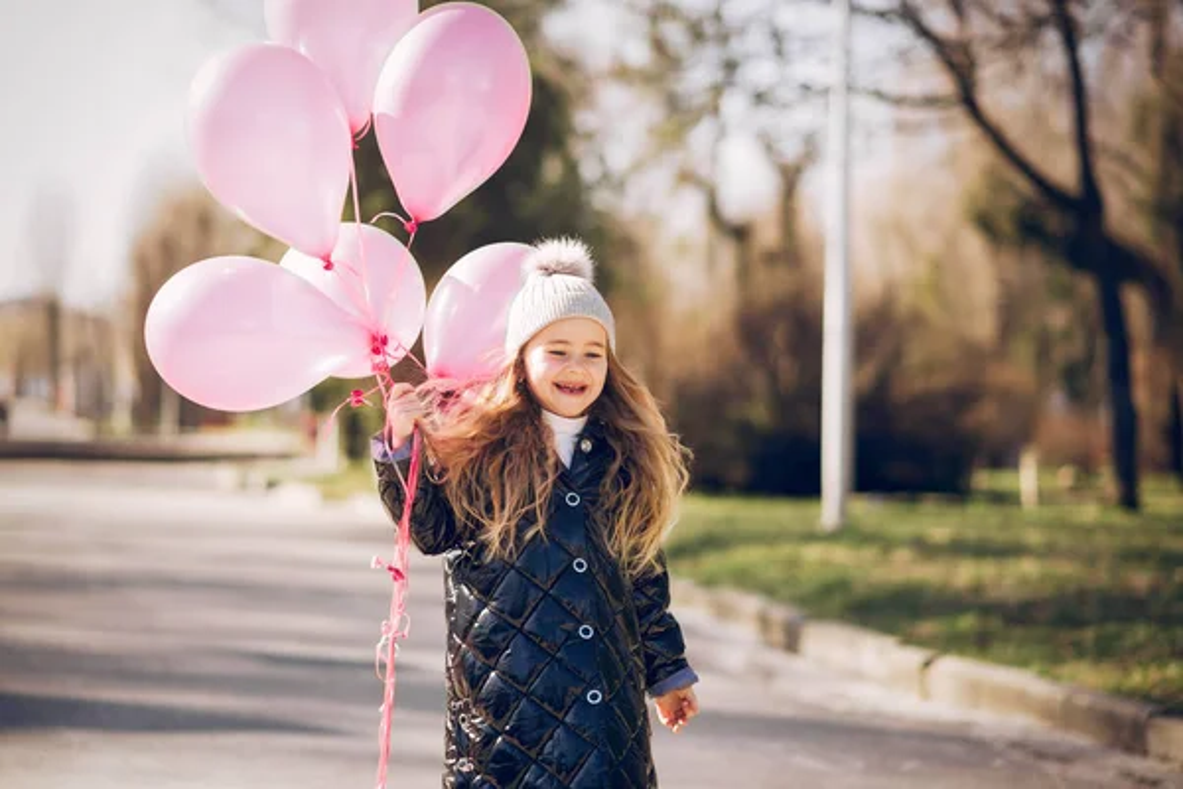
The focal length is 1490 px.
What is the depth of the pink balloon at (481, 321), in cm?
377.9
